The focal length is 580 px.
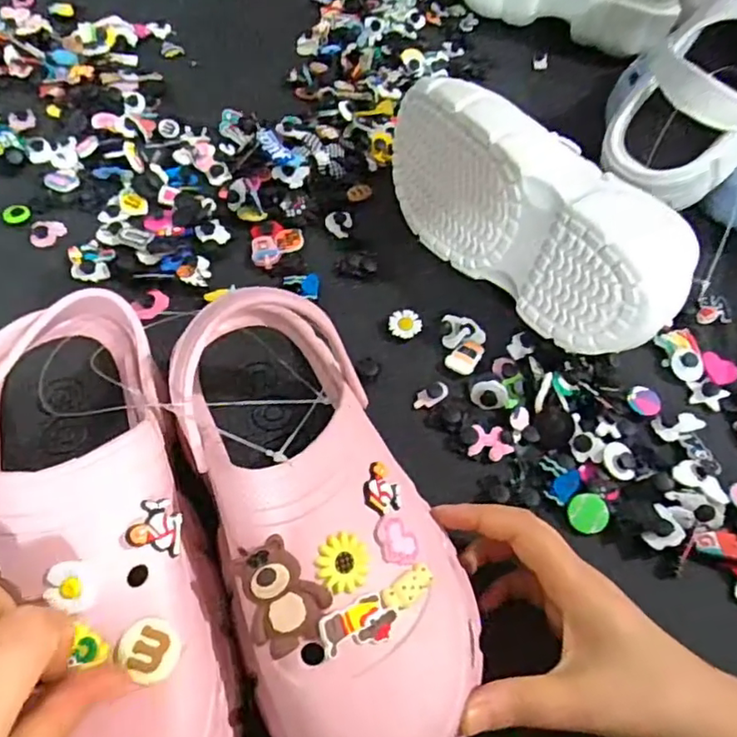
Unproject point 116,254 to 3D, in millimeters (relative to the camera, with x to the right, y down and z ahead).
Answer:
(-194, -88, 446)

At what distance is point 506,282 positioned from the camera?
42.2cm

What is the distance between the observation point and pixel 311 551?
0.239m

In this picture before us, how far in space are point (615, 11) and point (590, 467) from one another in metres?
0.545

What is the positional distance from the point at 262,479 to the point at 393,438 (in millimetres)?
162

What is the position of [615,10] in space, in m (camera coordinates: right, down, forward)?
(0.272, -0.394, 0.637)

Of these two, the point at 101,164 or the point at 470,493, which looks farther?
the point at 101,164

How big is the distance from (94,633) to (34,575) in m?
0.034

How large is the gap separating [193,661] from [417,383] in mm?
230

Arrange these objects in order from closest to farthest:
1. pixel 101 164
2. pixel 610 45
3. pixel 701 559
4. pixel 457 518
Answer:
pixel 457 518 < pixel 701 559 < pixel 101 164 < pixel 610 45

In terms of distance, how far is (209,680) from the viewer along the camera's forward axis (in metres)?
0.236

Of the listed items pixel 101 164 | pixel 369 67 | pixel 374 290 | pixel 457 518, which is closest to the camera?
pixel 457 518

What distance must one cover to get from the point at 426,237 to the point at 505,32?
37.3 cm

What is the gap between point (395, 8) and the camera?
2.221ft

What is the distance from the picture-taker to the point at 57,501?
237 mm

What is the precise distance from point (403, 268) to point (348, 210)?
7.8 centimetres

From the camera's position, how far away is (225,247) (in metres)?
0.462

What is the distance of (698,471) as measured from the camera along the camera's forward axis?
0.364 m

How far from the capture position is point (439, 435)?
38.3cm

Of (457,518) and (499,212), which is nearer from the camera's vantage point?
(457,518)

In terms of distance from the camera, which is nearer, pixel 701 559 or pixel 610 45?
pixel 701 559

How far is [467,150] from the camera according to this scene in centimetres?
40.8

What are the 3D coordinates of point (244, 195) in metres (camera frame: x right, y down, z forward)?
(-0.102, -0.143, 0.476)
